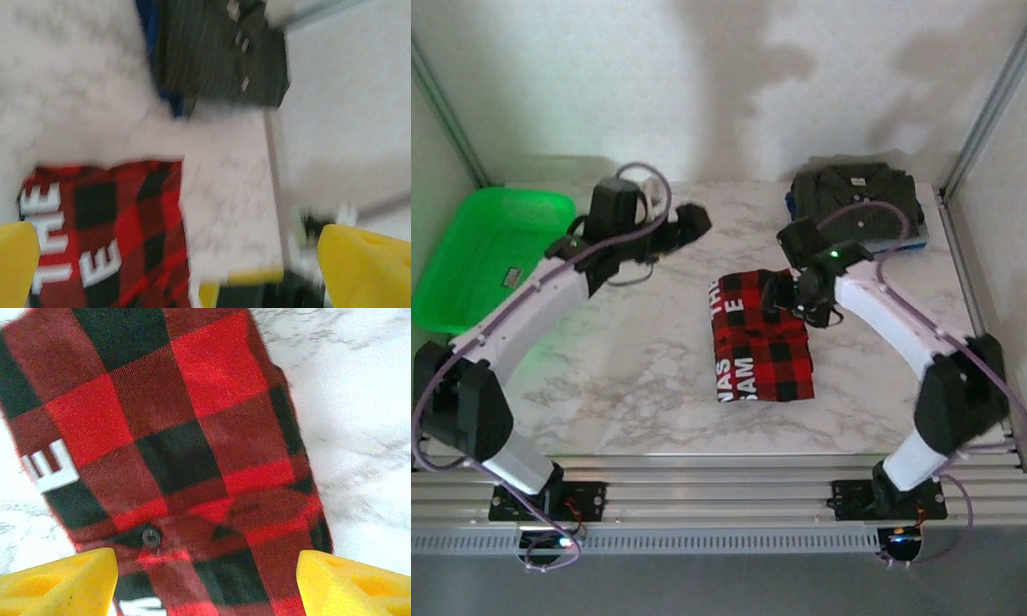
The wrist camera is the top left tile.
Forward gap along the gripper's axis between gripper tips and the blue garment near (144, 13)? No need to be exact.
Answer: 41 centimeters
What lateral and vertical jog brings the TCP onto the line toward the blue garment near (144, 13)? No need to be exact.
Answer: left: 5 centimeters / up: 3 centimeters
